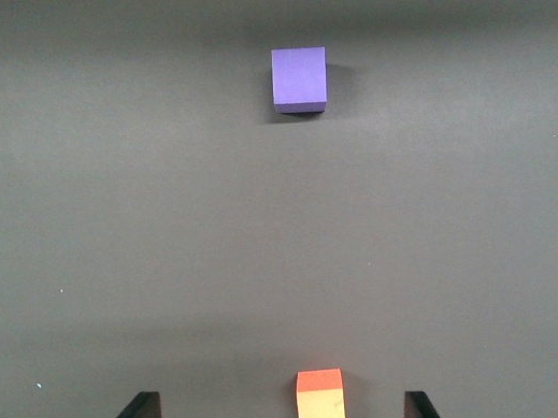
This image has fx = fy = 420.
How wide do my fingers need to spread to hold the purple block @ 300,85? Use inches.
2.3
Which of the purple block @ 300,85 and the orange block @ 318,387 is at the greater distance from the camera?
orange block
